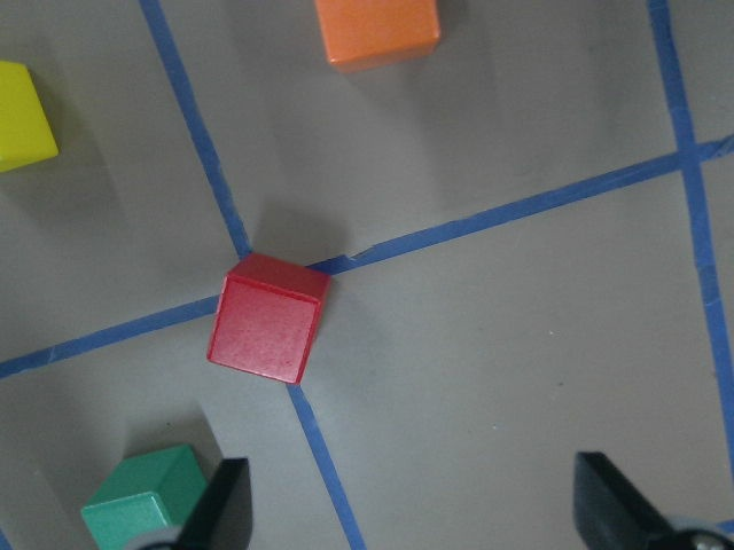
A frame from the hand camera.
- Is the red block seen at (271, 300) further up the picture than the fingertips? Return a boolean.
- true
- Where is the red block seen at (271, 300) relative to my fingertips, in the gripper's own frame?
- 0.060 m to the left, then 0.037 m up, then 0.102 m forward
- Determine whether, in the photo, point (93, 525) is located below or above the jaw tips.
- below
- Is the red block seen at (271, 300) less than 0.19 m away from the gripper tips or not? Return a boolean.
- true
